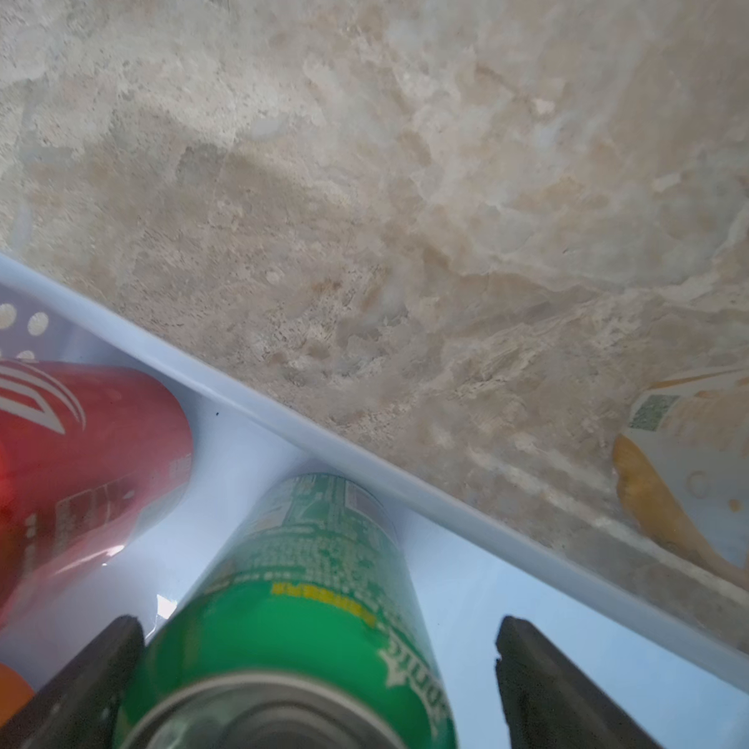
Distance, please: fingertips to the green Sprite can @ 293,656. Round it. 3cm
